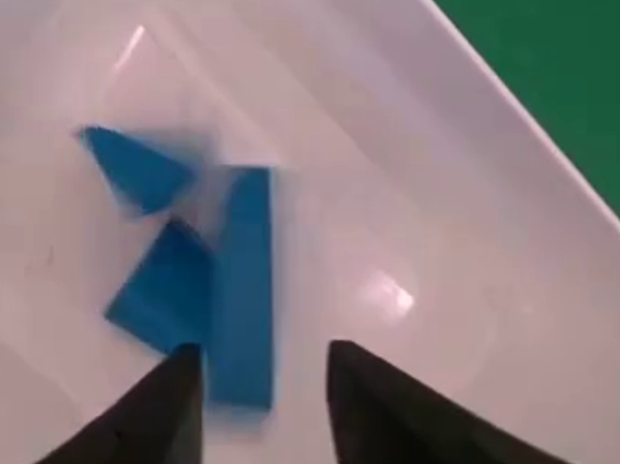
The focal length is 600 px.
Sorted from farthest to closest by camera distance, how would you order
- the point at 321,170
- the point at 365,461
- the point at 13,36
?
the point at 321,170
the point at 13,36
the point at 365,461

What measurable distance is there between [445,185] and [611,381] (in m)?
0.093

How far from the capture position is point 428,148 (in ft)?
0.664

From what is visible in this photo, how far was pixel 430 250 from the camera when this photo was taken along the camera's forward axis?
0.668ft

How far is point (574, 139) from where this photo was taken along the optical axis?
0.700ft

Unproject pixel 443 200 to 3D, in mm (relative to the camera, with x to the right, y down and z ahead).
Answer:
(42, -10, 205)

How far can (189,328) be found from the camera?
0.156 meters

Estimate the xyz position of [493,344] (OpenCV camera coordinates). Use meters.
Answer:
(0.059, 0.038, 0.209)

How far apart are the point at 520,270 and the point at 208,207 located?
0.351ft

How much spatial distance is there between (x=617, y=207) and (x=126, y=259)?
164 mm

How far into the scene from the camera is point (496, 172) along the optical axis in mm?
207

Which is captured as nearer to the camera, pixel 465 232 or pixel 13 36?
pixel 13 36

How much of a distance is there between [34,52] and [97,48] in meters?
0.018

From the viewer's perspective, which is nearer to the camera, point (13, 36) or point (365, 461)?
point (365, 461)

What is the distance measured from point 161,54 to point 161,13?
12 mm

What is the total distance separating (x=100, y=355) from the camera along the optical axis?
0.566 feet

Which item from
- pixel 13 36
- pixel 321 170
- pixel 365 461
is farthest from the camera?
pixel 321 170

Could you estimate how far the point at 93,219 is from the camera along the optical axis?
17.2cm

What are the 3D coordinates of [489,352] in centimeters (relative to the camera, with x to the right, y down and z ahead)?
(5.8, 4.0, 20.9)

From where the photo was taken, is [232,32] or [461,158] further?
[461,158]

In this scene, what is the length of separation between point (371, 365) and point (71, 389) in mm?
114

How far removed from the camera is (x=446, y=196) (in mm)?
205

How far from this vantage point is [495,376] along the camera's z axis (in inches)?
8.23
